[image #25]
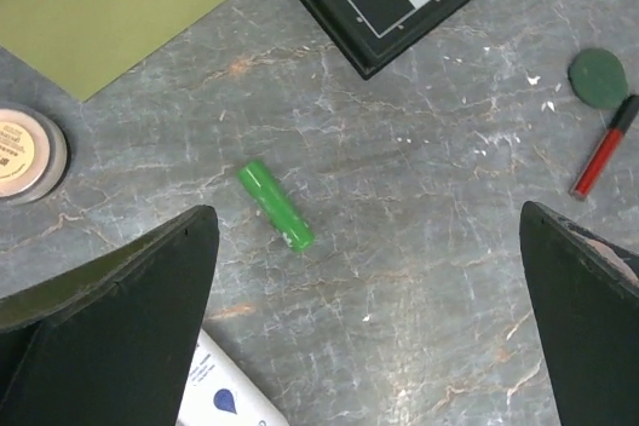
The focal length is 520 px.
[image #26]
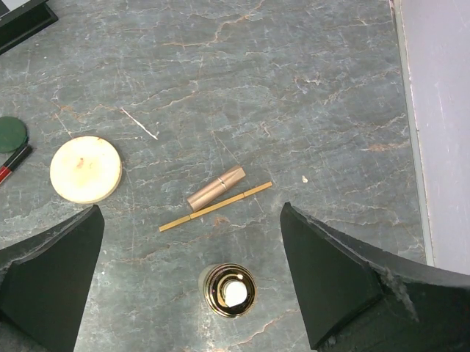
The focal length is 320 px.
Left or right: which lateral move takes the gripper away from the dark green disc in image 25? Left
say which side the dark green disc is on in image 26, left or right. Left
